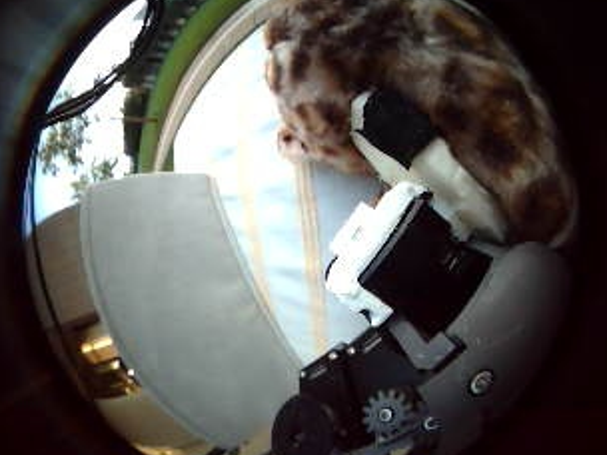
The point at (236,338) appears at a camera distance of 5 inches.
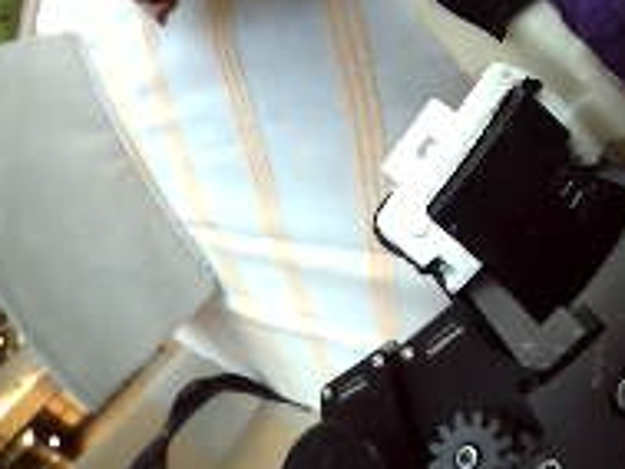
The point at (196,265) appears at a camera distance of 8 inches.
